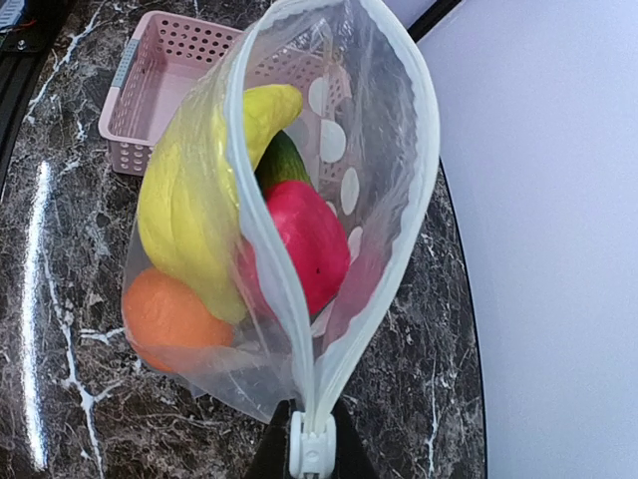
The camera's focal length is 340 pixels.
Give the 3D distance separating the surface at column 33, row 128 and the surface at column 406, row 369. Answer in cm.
The surface at column 406, row 369 lies at a distance from the surface at column 33, row 128 of about 58.6 centimeters.
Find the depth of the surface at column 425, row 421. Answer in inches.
The surface at column 425, row 421 is at a depth of 17.4 inches.
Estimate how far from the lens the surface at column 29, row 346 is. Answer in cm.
In camera coordinates, the surface at column 29, row 346 has a depth of 24.6 centimeters.
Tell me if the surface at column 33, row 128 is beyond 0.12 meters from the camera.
yep
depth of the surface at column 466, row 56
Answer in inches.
The surface at column 466, row 56 appears at a camera distance of 24.0 inches.
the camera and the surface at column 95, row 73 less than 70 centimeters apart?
yep
